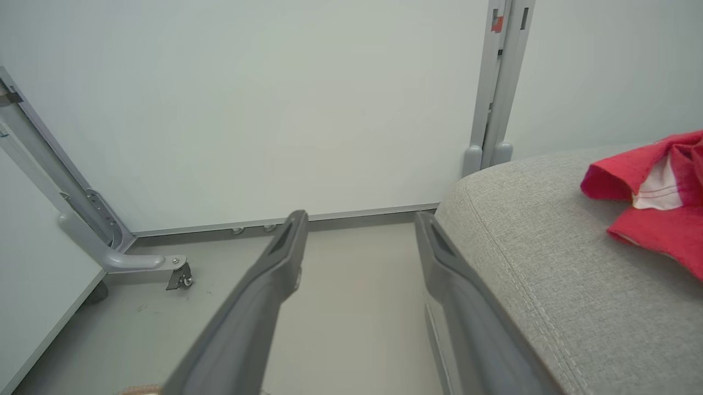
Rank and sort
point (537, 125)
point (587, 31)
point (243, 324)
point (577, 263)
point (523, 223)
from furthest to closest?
point (537, 125) > point (587, 31) > point (523, 223) > point (577, 263) > point (243, 324)

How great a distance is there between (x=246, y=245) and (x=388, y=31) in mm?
643

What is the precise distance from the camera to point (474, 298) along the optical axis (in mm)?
70

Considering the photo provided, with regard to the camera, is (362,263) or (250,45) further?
(362,263)

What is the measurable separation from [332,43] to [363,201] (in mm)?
368

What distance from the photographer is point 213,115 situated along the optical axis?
560mm

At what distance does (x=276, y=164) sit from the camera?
0.632 metres

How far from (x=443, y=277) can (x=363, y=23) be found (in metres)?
0.511

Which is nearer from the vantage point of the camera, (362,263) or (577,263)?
(577,263)

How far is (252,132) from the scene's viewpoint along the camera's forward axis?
58.4 centimetres

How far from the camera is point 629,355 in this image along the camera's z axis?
159 millimetres

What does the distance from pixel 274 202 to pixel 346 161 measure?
22.2cm

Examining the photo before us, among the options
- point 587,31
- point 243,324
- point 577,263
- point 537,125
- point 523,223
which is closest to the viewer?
point 243,324

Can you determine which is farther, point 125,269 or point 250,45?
point 125,269

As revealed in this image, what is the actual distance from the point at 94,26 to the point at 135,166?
0.298 m

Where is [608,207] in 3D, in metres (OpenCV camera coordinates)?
(0.237, 0.010, 0.240)

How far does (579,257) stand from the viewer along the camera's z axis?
0.711 ft

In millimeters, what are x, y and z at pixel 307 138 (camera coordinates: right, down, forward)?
(-98, -129, 595)

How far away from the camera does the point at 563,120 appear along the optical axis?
57.5 centimetres

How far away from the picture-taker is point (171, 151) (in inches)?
23.85

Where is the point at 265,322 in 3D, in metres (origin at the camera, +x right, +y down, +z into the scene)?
(-0.022, 0.033, 0.070)

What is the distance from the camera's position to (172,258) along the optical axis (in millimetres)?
657

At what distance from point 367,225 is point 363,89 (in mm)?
384
